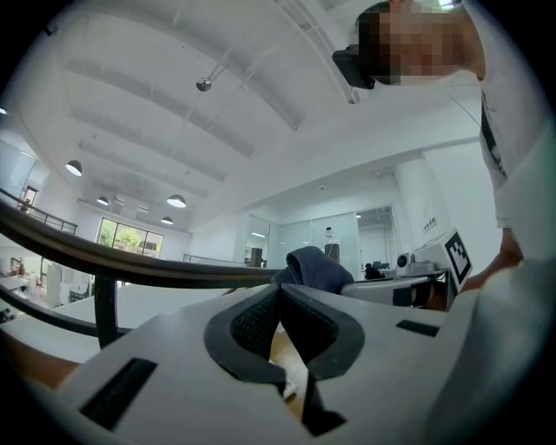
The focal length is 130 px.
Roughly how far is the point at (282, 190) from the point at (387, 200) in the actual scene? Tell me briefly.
The distance is about 3.05 m.

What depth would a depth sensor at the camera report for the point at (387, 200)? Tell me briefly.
3.11 m, roughly.

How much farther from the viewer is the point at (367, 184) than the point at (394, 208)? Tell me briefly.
Looks like 0.58 m.

